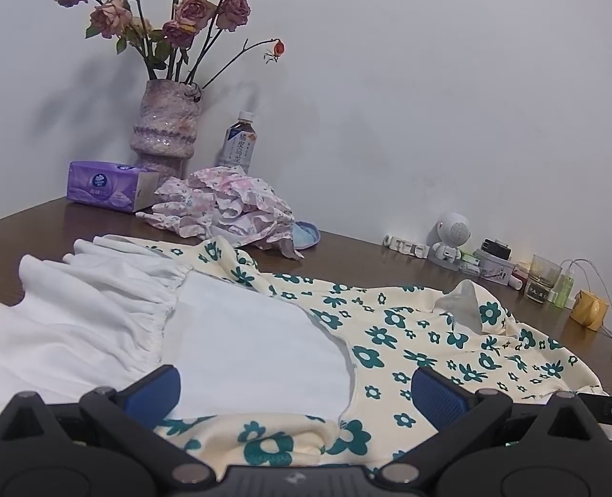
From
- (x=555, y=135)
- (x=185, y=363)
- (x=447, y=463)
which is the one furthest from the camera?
(x=555, y=135)

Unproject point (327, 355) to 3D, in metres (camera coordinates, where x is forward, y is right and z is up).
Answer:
(0.261, 0.017, -0.080)

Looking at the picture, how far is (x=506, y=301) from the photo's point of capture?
2.146 ft

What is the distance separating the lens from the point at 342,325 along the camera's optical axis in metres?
0.318

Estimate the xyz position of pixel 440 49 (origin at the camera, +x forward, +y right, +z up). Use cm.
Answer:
(75.1, 33.7, 51.0)

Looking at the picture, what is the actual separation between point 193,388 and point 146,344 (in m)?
0.042

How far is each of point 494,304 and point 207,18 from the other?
0.638 m

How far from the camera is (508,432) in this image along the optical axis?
77mm

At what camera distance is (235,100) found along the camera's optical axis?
0.730m

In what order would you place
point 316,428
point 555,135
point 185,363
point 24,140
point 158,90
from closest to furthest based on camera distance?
point 316,428 < point 185,363 < point 158,90 < point 24,140 < point 555,135

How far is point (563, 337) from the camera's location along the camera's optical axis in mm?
516

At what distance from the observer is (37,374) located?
0.145 meters

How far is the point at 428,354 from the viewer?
31.1 centimetres

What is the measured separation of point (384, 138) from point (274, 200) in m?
0.384

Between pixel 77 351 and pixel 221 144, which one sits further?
pixel 221 144

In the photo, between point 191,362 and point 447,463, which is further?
point 191,362

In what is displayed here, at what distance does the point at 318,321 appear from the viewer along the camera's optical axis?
1.019ft

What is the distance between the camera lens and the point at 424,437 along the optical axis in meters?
0.186

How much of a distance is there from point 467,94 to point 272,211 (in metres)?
0.640

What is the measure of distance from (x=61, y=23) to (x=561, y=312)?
4.804 ft

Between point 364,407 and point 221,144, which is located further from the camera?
point 221,144

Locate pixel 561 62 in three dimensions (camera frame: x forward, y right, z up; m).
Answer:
(0.784, 0.794, 0.607)

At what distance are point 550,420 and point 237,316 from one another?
0.243m
